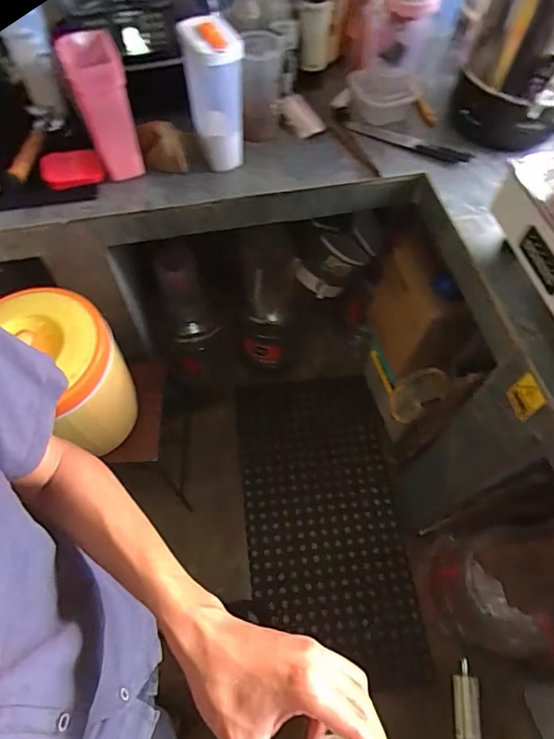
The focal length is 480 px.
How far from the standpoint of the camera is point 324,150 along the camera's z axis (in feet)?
3.480

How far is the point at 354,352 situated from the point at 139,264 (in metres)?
0.954

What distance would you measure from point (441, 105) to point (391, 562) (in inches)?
51.03

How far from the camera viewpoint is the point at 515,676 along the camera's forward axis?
1364mm

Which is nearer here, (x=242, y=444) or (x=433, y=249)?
(x=433, y=249)

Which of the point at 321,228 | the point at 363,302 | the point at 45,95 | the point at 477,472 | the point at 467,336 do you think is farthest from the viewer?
the point at 363,302

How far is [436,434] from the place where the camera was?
3.906 ft

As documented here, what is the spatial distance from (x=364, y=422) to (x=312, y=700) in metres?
1.320

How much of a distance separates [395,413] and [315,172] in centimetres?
66.2

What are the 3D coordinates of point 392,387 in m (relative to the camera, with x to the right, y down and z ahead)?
(0.343, 0.053, 1.416)

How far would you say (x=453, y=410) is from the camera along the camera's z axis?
109.8 centimetres

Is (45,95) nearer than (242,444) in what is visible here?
Yes

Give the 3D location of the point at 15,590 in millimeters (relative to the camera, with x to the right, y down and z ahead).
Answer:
(-195, 165, 355)

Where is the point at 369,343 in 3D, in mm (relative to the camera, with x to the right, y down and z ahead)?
(340, -97, 1756)

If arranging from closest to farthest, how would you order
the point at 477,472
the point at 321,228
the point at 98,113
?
the point at 98,113 < the point at 477,472 < the point at 321,228

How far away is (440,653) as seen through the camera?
133.8cm

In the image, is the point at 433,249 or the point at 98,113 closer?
the point at 98,113

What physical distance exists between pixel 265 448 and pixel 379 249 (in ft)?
2.468

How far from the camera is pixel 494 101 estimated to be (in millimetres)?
987

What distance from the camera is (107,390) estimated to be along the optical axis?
3.369 feet

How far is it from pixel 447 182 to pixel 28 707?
1095 mm

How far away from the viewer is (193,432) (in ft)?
5.388

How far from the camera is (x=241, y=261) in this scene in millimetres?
1229
